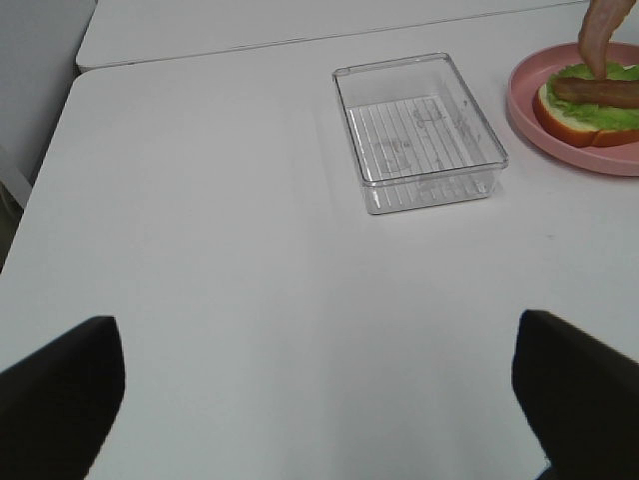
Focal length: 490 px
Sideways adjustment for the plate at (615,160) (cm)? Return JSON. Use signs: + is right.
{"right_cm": 28.2}
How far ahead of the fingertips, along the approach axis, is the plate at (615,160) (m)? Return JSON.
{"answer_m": 0.346}
